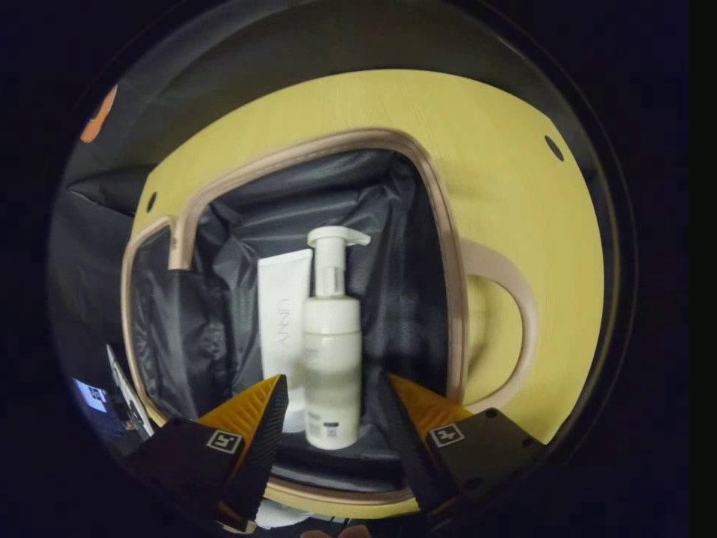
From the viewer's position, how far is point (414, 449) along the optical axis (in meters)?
0.060

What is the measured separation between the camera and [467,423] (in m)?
0.064

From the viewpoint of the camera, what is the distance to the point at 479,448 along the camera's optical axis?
4.8 cm

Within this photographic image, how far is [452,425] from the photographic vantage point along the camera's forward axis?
64 millimetres

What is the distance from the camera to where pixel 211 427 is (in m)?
0.055

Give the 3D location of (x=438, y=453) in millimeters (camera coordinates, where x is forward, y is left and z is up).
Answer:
(50, -27, -61)

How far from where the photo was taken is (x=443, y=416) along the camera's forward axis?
7.8 centimetres

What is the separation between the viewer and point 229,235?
8.82 inches

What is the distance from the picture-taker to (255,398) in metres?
0.091

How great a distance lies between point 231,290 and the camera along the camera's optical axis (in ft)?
0.704
